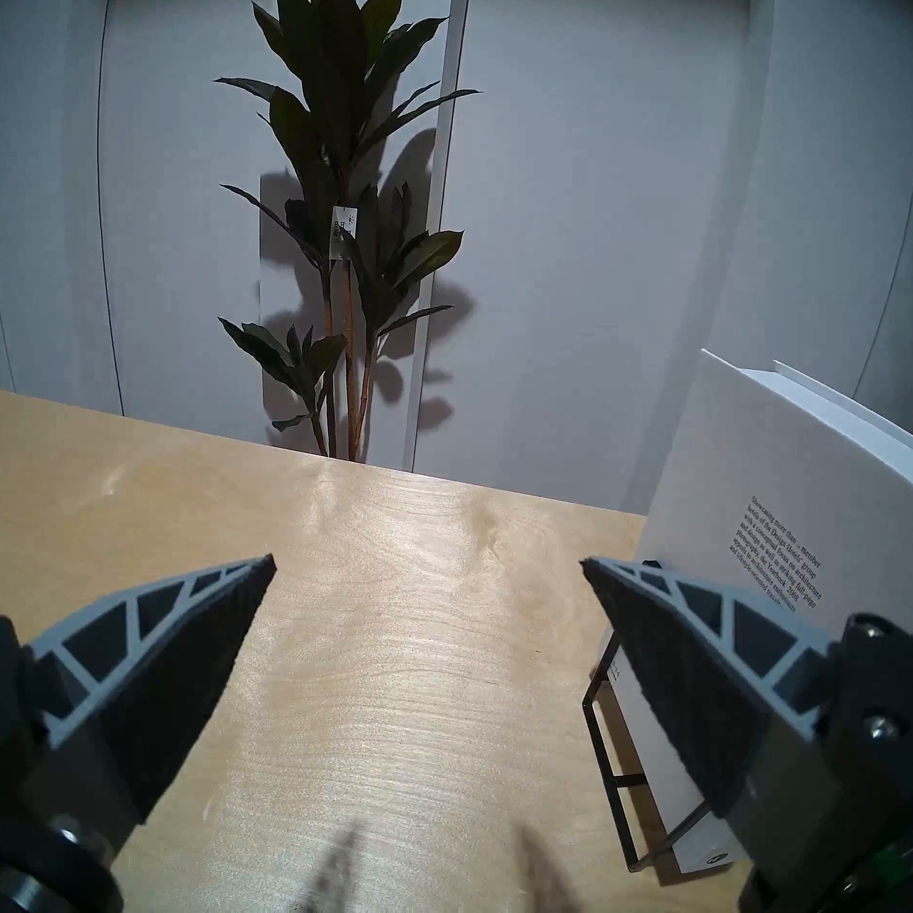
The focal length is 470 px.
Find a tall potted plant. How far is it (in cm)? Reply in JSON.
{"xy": [344, 52], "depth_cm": 84.1}
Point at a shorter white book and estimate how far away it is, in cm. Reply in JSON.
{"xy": [797, 496], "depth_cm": 16.0}
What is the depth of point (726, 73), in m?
1.075
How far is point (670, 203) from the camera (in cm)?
125.4
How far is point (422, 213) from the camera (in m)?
1.221
